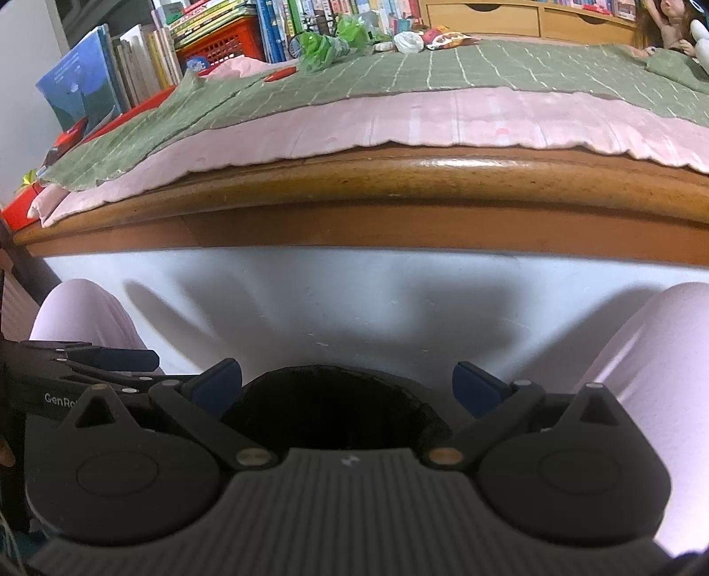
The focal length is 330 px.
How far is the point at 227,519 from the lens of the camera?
3.8 centimetres

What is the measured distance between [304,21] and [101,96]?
0.45 meters

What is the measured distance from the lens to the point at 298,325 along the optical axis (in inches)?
12.41

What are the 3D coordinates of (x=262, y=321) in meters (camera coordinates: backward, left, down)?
(-0.328, 0.089, 0.041)

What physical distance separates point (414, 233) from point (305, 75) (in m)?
0.27

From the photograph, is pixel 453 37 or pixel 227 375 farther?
pixel 453 37

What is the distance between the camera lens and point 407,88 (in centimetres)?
20.3

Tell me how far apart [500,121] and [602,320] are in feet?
0.62

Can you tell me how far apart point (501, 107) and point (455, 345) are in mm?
199

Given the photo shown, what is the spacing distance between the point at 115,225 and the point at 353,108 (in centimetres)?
24.5

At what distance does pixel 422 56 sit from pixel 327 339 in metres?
0.33

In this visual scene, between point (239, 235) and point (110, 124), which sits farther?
point (110, 124)

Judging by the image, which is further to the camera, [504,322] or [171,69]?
[171,69]

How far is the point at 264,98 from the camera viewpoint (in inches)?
10.85

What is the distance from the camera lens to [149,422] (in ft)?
0.23

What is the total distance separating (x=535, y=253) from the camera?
7.57 inches

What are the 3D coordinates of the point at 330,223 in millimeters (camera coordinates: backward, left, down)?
(-196, 12, -35)

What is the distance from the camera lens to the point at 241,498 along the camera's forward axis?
0.04 meters

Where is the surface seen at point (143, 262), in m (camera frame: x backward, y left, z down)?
(-0.314, 0.228, -0.021)

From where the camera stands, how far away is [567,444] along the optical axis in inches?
2.01

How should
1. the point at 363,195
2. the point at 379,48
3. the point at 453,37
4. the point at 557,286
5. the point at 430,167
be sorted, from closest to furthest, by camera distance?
the point at 430,167, the point at 363,195, the point at 557,286, the point at 453,37, the point at 379,48

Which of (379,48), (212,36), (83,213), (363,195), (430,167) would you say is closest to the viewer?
(430,167)

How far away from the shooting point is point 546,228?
0.16m
